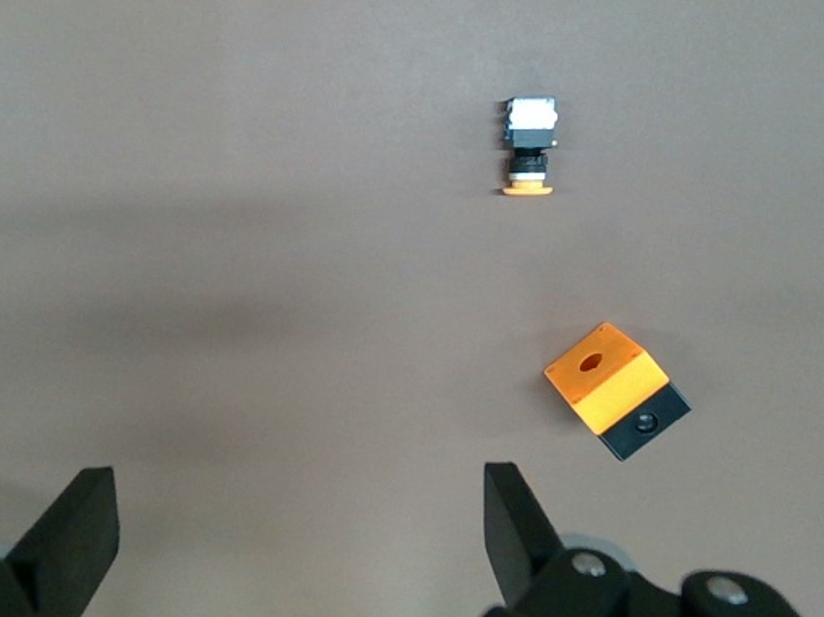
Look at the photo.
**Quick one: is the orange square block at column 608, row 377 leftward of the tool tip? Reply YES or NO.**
NO

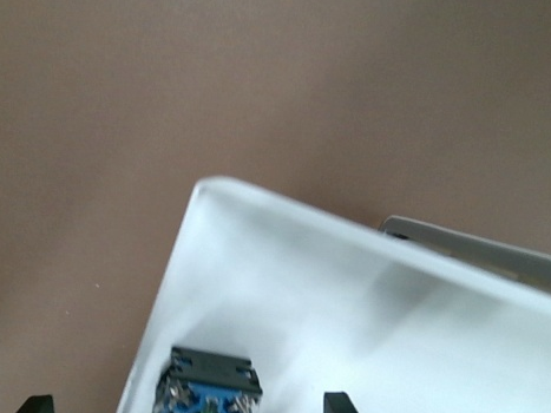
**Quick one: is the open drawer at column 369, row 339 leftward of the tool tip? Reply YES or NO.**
NO

